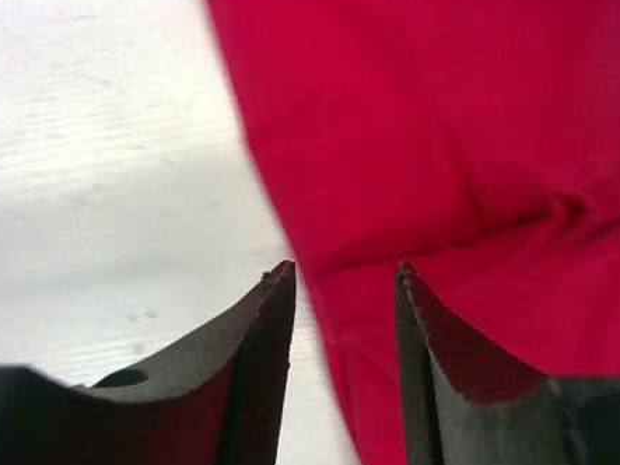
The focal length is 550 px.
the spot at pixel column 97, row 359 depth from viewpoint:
25 cm.
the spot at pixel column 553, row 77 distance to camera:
24 cm.
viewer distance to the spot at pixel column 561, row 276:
26 cm.
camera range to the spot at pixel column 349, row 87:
24 cm.
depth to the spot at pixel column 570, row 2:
24 cm.
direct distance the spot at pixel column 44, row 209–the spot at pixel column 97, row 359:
7 cm.
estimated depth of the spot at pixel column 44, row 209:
24 cm.
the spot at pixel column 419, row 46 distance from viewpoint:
24 cm.
